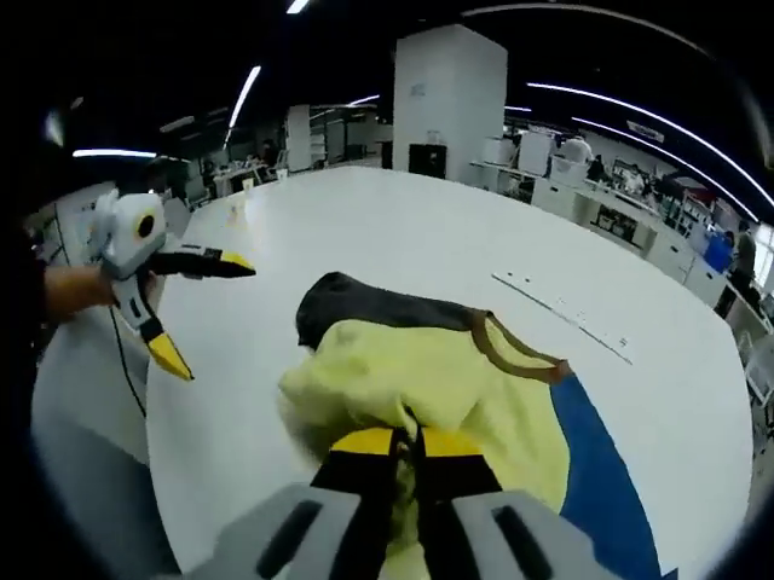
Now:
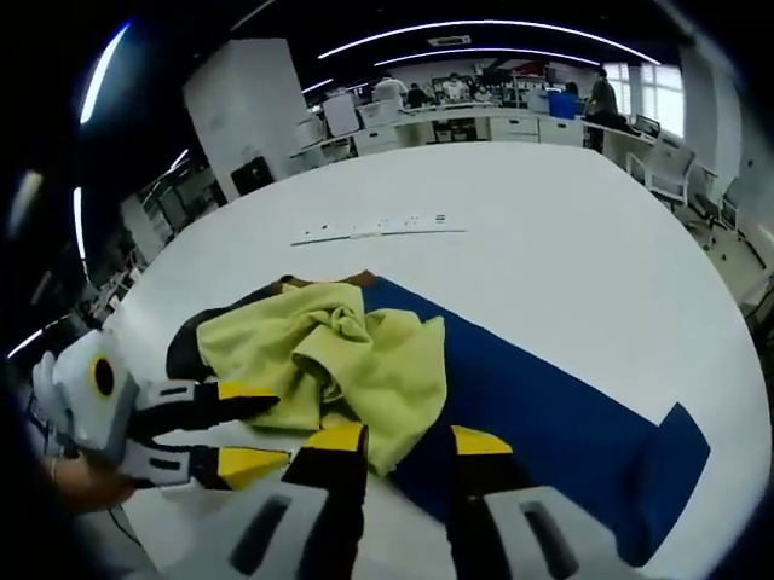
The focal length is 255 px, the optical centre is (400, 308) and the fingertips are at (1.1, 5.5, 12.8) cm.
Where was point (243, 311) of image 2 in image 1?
[452, 336]
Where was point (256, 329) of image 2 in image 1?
[465, 362]
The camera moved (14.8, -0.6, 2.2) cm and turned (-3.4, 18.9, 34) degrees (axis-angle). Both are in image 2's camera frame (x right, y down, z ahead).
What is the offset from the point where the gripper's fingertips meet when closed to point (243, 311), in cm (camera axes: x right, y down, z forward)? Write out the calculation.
In image 1: (452, 336)
Lens distortion: too large to triangulate
Estimated depth ≈ 24.0 cm
Right of the camera ≈ -17.1 cm
Down from the camera ≈ 0.2 cm
From the fingertips = (right, down, depth) − fingertips = (-17.1, 0.2, 24.0) − (1.1, 5.5, 12.8) = (-18.2, -5.3, 11.2) cm
If I closed now, would that point be between the fingertips? no
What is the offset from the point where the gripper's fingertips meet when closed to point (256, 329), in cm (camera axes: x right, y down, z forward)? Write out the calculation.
In image 1: (465, 362)
Lens distortion: too large to triangulate
Estimated depth ≈ 22.2 cm
Right of the camera ≈ -14.1 cm
Down from the camera ≈ 2.0 cm
From the fingertips = (right, down, depth) − fingertips = (-14.1, 2.0, 22.2) − (1.1, 5.5, 12.8) = (-15.2, -3.5, 9.4) cm
If I closed now, would that point be between the fingertips? no
